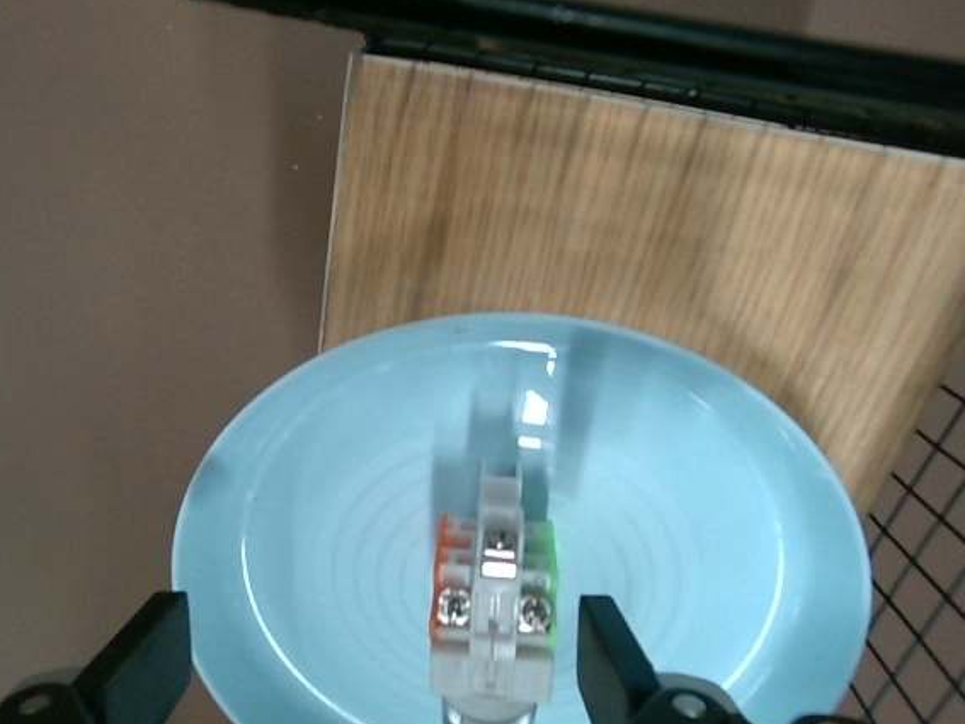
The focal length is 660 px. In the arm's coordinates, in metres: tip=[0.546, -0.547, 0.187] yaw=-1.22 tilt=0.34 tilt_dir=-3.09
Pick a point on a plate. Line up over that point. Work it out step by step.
Plate: at (695, 506)
Where the gripper would land: (401, 549)
Gap right in the picture ~ 0.080 m
Gap up in the picture ~ 0.020 m
Picture right, in the arm's axes = (cos(yaw), sin(yaw)) = (cos(-1.22), sin(-1.22)) = (0.344, -0.939)
Picture up, in the arm's axes = (-sin(yaw), cos(yaw)) = (0.939, 0.344)
Move = gap right * picture right + gap up * picture up = 0.080 * (0.344, -0.939) + 0.020 * (0.939, 0.344) = (0.046, -0.068) m
New position = tip + move = (0.546, -0.547) + (0.046, -0.068) = (0.592, -0.615) m
Length of the move = sqrt(0.046**2 + (-0.068)**2) = 0.082 m
Already lined up (within 0.02 m)? 0.082 >= 0.02, so no
